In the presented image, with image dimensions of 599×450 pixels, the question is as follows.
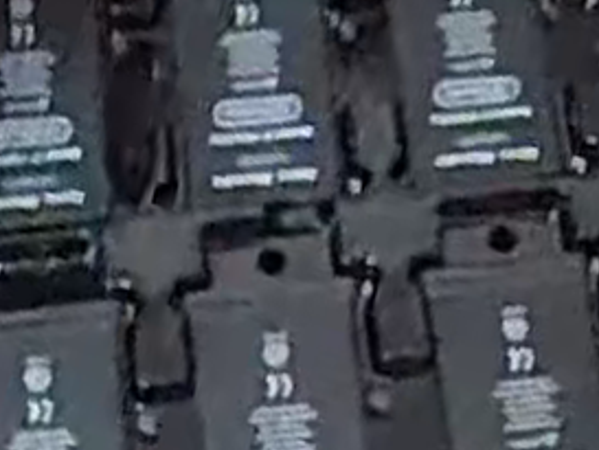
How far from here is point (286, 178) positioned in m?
0.47

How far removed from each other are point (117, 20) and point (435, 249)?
0.360ft

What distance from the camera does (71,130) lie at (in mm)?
472

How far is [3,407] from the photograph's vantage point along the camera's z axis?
0.44 meters

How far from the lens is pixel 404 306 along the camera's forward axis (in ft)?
1.48

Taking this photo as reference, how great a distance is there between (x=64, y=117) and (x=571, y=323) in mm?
146

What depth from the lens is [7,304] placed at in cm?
44.9

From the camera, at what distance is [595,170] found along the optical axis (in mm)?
468

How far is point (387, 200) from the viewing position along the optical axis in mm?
463

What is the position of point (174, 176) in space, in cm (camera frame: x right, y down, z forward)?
(-3.3, -1.3, 46.7)

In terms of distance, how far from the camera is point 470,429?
1.444ft

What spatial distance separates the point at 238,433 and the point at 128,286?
1.90 inches

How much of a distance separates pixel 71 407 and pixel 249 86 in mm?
99

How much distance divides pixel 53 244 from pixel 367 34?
10.3cm

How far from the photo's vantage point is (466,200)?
465mm

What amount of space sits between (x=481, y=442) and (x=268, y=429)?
2.12 inches

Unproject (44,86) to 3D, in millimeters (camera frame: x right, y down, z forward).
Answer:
(-69, -37, 476)

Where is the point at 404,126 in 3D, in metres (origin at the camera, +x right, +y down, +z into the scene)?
(0.028, -0.027, 0.470)
